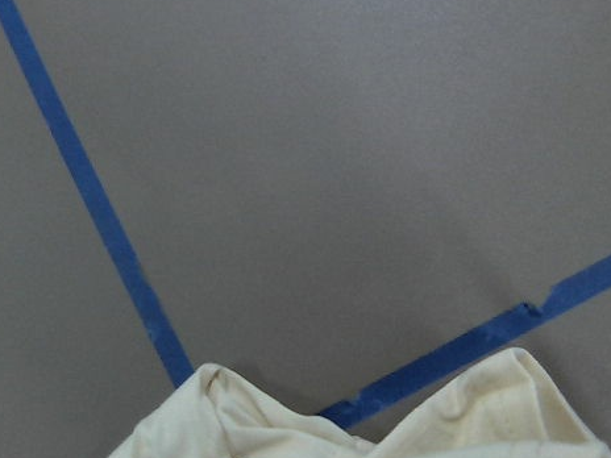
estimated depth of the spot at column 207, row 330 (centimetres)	24.1
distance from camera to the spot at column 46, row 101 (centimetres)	26.3
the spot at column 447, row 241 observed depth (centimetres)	23.0
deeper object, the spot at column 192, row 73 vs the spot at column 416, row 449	spot at column 192, row 73
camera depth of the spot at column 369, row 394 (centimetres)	22.9
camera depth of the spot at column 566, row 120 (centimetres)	22.7
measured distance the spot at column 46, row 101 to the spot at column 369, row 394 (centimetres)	18.3
